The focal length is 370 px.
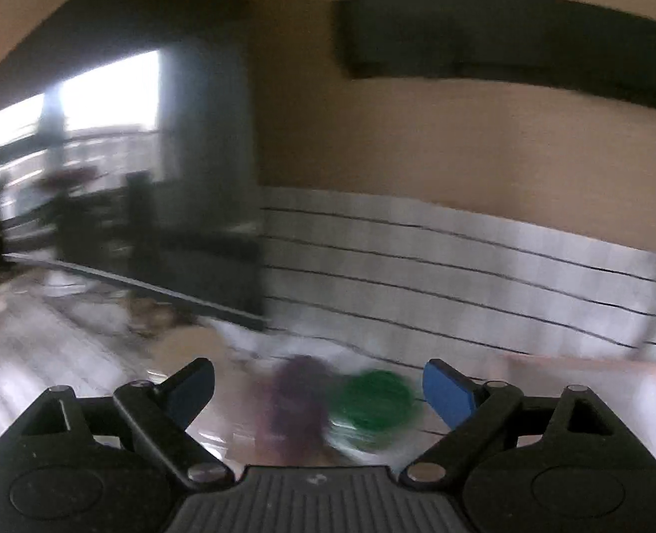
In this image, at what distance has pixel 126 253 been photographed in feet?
1.37

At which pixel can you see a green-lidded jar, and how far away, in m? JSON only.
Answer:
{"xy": [372, 406], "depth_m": 0.269}

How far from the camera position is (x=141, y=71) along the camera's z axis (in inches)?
11.59

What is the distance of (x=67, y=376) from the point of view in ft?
1.19

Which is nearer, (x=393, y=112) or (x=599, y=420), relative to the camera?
(x=599, y=420)

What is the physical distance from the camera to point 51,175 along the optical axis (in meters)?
0.44

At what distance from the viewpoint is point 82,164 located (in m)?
0.39

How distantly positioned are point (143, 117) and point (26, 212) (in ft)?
1.38

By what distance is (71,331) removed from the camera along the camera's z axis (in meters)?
0.43

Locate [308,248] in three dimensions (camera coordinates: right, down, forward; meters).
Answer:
(-0.024, -0.021, 0.444)

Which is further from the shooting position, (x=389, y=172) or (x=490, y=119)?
(x=389, y=172)

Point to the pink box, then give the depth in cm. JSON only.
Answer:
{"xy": [620, 388], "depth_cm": 28.5}

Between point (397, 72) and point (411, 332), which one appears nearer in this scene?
point (397, 72)

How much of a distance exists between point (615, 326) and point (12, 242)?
101.5cm

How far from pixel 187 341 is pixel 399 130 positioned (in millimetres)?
291

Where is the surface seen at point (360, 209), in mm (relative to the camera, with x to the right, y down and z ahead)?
(37, -65, 417)

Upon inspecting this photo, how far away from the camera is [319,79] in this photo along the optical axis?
1.200 feet

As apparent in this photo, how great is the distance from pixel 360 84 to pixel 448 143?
0.354 ft

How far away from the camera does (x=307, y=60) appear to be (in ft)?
1.18
